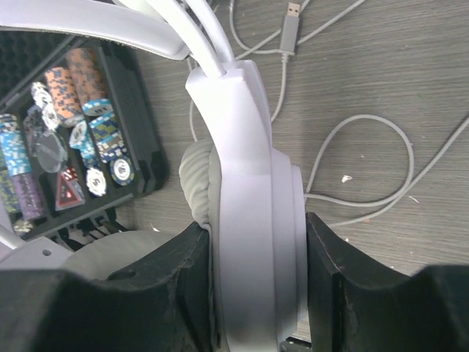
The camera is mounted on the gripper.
[request] If I wanted my jaws lined up with the white headset at 241,182, how far would I slide sideways?
[reply] Left by 0.007 m
[request] What's the depth to the white headset at 241,182?
[reply] 0.116 m
